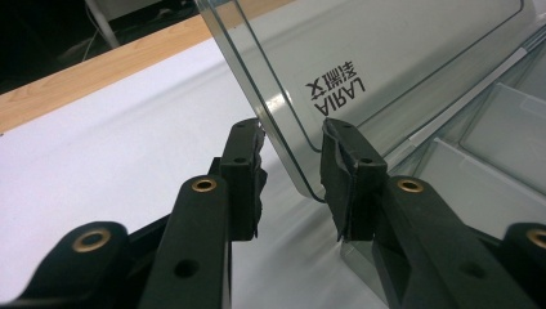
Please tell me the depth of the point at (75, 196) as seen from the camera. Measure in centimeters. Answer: About 15.5 cm from the camera.
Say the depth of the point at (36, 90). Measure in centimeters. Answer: Estimated at 26.1 cm.
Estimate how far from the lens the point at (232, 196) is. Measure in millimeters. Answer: It's 77 mm away.
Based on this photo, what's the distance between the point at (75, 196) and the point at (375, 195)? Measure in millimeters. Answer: approx 159 mm
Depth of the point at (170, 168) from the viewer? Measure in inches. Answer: It's 6.4 in away.
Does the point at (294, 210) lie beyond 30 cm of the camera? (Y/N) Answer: N
